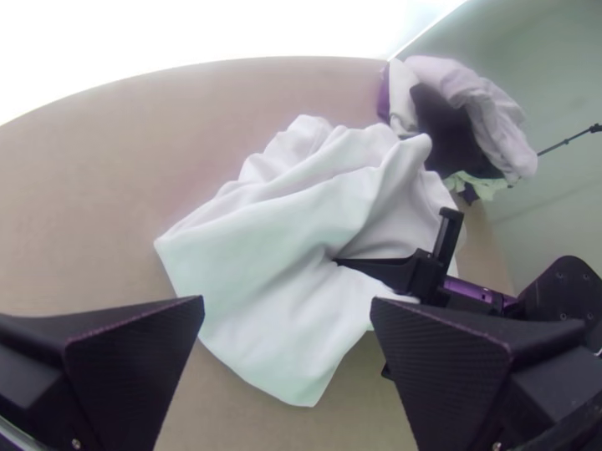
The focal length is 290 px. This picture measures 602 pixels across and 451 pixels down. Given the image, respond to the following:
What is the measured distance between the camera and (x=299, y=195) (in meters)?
0.212

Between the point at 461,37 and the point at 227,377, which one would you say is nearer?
the point at 227,377

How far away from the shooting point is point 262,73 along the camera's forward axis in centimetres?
32.6

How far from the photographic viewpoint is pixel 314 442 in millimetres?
220

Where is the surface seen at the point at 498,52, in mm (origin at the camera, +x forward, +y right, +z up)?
(627, 634, 549)

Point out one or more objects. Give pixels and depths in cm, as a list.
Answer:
- shirt [264, 276]: 19.7 cm

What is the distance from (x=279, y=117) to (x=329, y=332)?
23.8 centimetres

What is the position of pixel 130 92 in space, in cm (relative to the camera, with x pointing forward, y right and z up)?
(22.6, -16.5, 13.3)

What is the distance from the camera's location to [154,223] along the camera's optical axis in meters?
0.209

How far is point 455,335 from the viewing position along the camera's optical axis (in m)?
0.059

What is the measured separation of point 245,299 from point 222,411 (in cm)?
9.9

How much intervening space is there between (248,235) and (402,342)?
0.129 m

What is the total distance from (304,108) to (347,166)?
14.5 cm

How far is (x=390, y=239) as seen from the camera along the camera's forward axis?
25.6cm

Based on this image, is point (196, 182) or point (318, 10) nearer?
point (196, 182)

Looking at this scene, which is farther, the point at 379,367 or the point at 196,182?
the point at 379,367

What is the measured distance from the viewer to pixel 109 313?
2.38 inches

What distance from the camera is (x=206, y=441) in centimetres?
17.3
